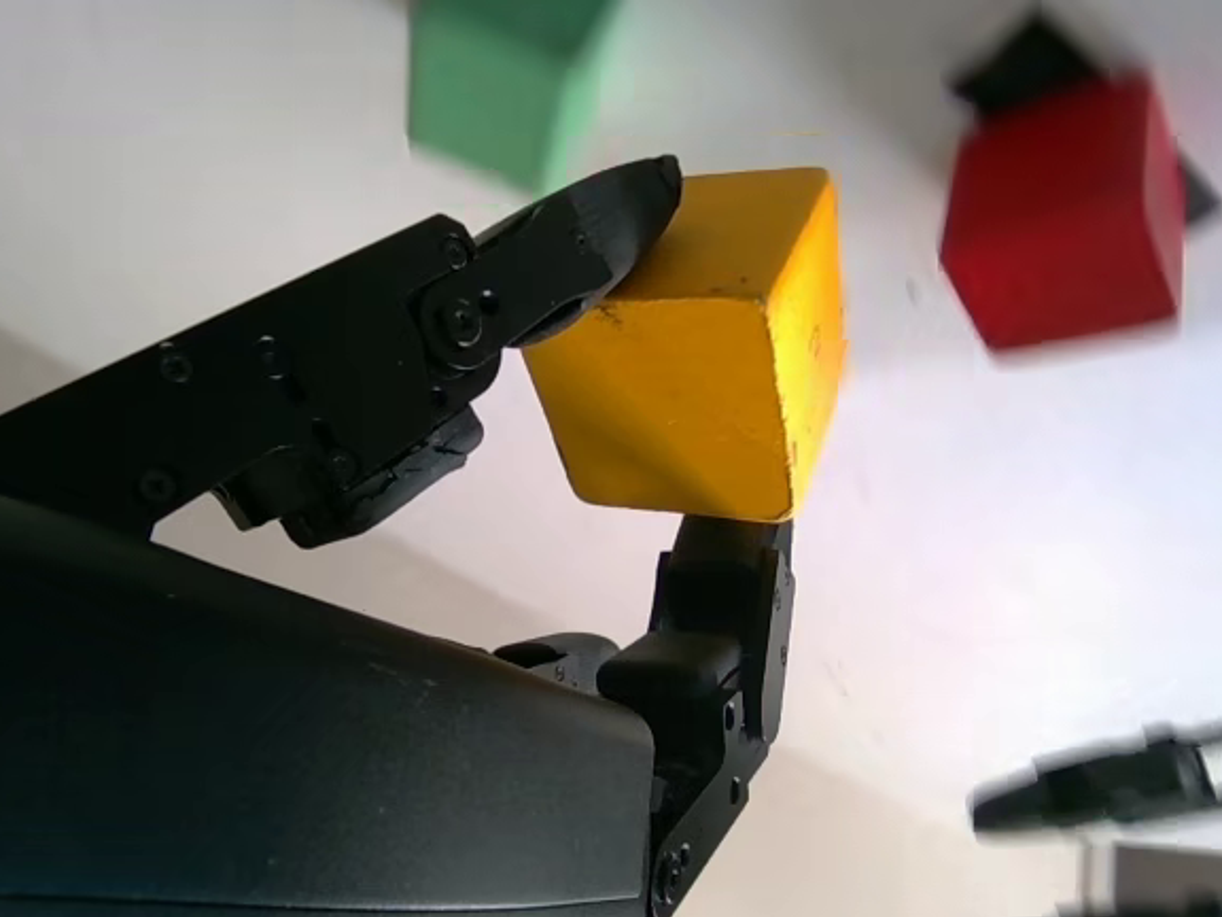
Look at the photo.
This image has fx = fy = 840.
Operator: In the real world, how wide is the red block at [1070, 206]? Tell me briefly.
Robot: I'd estimate 6.3 cm.
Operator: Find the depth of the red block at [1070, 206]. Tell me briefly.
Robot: Estimated at 19.5 cm.
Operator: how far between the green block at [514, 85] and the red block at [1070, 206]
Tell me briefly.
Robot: Estimated: 14.1 cm.
